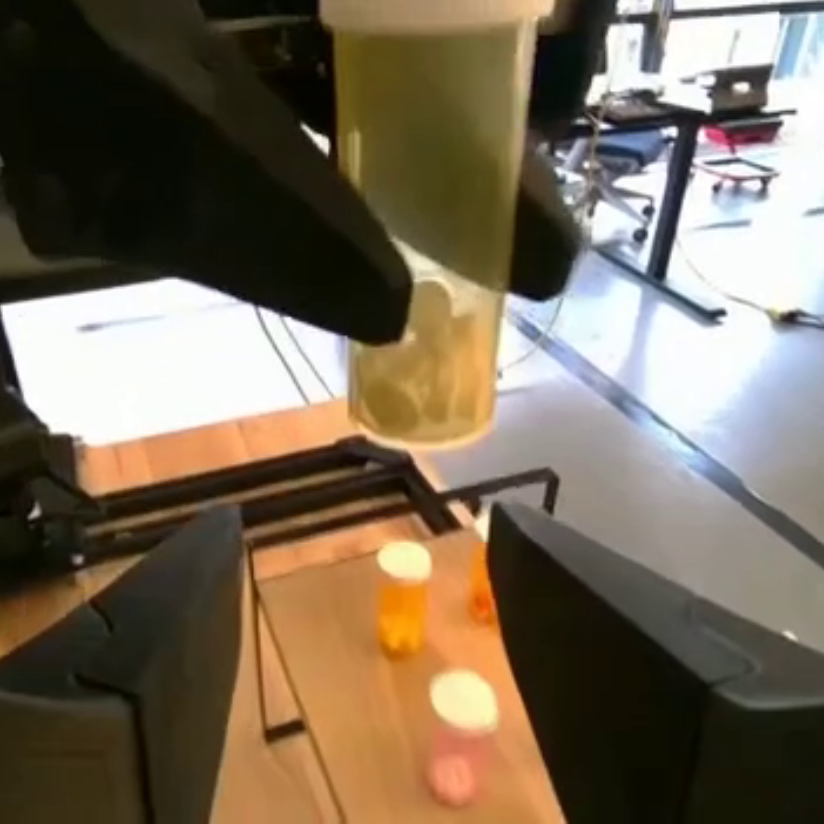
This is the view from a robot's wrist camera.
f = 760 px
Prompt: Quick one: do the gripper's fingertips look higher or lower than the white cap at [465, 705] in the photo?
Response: higher

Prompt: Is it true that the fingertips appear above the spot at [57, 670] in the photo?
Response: yes

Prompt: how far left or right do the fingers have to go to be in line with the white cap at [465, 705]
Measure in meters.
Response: right 0.053 meters

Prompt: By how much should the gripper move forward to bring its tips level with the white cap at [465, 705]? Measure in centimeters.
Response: 14.8 centimeters

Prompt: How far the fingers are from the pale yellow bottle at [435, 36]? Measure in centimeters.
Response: 6.4 centimeters

